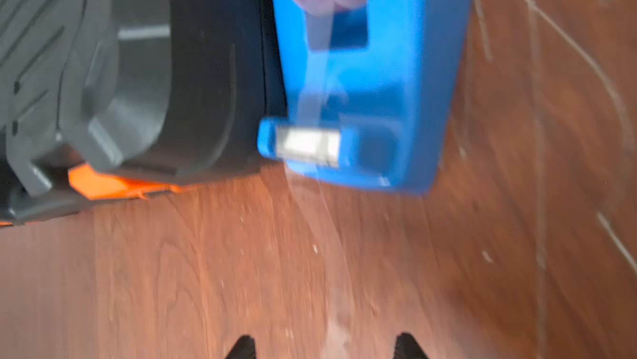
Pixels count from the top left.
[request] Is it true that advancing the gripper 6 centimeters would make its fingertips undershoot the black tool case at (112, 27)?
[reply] no
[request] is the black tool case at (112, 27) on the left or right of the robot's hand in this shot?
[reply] left
